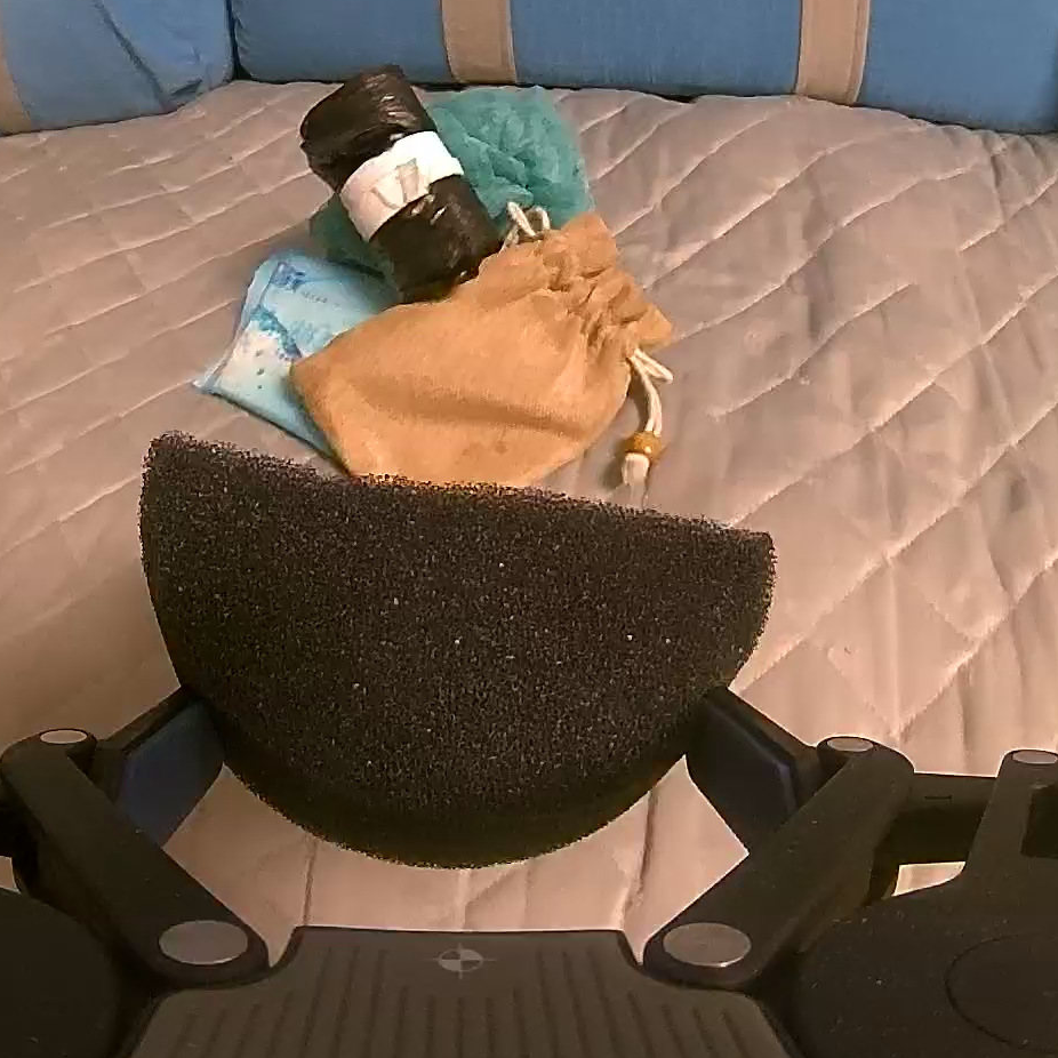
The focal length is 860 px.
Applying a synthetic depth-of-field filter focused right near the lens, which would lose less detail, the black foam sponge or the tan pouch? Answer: the black foam sponge
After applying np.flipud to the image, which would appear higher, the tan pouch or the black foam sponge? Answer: the black foam sponge
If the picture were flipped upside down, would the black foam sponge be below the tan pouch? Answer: no
